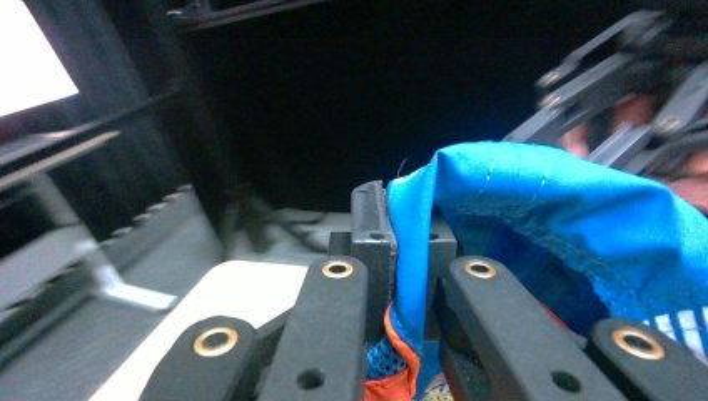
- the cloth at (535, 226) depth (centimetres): 9.7
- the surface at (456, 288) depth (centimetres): 7.1
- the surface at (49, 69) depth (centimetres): 133.5
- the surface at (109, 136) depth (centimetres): 112.7
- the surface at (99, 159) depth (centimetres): 195.7
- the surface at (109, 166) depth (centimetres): 201.1
